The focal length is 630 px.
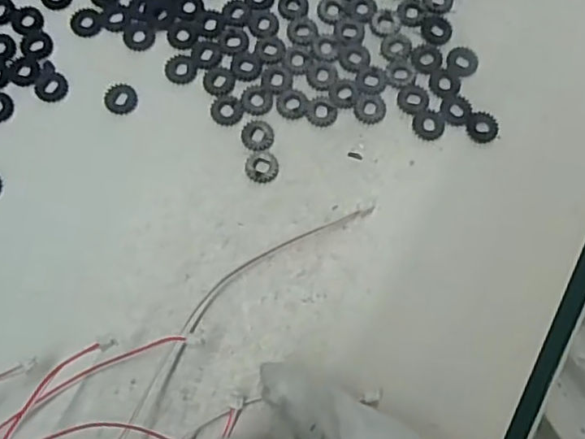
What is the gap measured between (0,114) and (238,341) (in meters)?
0.109

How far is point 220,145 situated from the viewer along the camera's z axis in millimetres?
211

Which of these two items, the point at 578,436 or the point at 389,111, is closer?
the point at 389,111

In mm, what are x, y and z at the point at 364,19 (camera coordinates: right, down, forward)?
(25, -70, 221)

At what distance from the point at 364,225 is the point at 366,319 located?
30 mm

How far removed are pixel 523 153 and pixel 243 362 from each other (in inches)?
4.50

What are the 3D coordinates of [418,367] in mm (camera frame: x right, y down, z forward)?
(39, 45, 194)

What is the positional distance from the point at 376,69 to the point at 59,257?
12.1 cm

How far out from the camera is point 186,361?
0.194 m

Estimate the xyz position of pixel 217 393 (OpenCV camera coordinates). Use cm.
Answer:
(-2.2, 5.2, 19.0)

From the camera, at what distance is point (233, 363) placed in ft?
0.633

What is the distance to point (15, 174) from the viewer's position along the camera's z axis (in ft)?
0.683

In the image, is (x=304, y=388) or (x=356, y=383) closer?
(x=304, y=388)

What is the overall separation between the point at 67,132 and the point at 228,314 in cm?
8.1

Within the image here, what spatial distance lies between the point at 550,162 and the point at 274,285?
0.101 m

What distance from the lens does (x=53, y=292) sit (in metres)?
0.199

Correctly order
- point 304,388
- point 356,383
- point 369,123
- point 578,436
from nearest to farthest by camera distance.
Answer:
point 304,388 → point 356,383 → point 369,123 → point 578,436

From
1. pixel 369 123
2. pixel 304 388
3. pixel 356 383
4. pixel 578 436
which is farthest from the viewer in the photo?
pixel 578 436

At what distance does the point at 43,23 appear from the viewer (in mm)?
221

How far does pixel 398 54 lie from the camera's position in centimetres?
21.7

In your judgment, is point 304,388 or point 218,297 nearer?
point 304,388

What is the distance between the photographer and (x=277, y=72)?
21.7 cm

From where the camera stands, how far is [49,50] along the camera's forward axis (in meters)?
0.219
